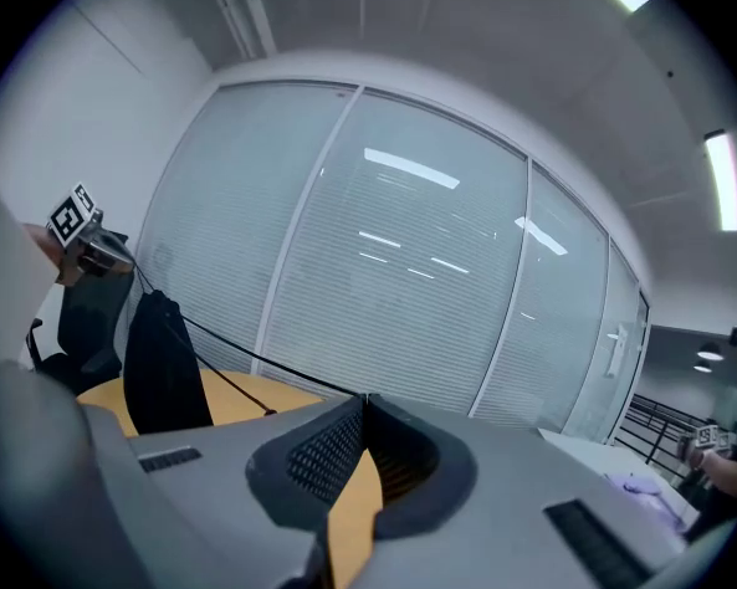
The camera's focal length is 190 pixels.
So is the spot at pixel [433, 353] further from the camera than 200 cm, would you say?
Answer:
no
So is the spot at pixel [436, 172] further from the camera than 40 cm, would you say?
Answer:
yes
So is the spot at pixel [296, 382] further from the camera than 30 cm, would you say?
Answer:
yes
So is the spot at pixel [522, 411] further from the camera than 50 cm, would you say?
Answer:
yes
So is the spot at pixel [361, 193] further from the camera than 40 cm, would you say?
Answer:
yes
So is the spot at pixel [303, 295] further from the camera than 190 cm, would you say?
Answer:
no
